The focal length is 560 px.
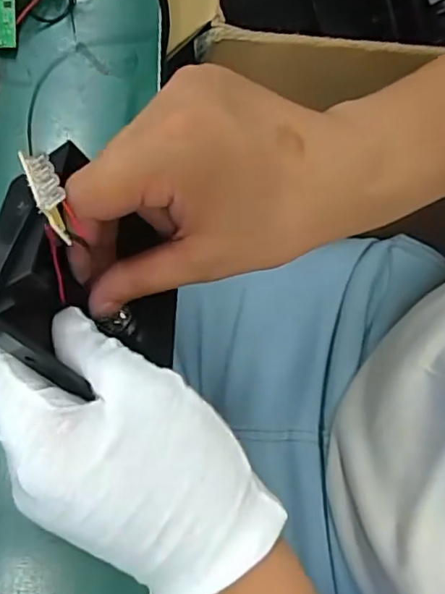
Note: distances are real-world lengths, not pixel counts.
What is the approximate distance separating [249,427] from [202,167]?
0.273 m

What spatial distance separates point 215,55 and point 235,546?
1.076 ft

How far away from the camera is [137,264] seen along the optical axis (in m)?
0.253

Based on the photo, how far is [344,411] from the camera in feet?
1.233

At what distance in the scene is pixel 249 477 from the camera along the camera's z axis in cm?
22.0

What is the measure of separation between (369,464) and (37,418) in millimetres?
211

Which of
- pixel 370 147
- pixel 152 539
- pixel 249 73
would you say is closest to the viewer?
pixel 152 539

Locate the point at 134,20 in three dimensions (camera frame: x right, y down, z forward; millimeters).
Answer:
(-64, -193, 391)

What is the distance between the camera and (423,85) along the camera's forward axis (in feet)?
0.997

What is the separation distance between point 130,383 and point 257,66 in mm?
288

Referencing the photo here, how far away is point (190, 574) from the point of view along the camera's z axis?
0.683 ft

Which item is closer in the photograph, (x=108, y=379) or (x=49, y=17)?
(x=108, y=379)

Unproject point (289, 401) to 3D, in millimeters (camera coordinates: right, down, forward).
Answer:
(47, 78, 432)

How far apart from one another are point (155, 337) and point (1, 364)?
0.093 m

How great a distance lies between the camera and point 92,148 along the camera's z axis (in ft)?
1.132

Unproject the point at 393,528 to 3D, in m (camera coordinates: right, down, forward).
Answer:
(0.085, 0.118, 0.303)

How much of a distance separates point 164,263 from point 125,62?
0.197 m

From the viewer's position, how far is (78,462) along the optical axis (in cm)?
19.3

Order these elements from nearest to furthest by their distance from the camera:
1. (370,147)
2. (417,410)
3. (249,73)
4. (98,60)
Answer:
(370,147), (417,410), (98,60), (249,73)

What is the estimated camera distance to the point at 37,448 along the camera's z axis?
192mm

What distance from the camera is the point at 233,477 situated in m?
0.215

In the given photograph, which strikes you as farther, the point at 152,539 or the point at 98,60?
the point at 98,60
